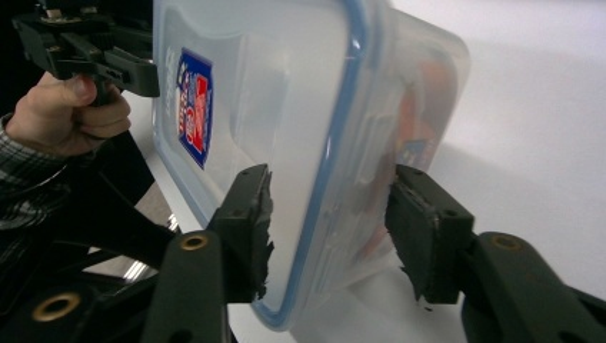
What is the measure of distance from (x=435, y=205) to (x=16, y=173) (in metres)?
0.368

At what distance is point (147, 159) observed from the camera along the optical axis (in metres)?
0.342

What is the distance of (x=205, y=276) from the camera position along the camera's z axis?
56mm

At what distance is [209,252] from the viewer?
63 mm

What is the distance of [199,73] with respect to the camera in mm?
183

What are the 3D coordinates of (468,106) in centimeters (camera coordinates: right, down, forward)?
(9.0, -3.5, 16.9)

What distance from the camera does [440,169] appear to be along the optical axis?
0.164 meters

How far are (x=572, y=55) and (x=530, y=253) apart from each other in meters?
0.144

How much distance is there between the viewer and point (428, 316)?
0.139 meters

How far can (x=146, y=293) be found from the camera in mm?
64

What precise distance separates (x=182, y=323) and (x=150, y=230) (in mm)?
600

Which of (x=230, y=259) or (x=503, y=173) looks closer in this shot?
(x=230, y=259)

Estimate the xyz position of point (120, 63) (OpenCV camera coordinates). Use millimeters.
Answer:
(-121, -71, 205)

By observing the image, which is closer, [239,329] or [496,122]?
[496,122]

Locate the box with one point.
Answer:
(285, 107)

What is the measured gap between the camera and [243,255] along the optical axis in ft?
0.232

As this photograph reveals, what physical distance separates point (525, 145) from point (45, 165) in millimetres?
383

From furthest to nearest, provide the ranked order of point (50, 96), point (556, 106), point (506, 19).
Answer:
1. point (50, 96)
2. point (506, 19)
3. point (556, 106)
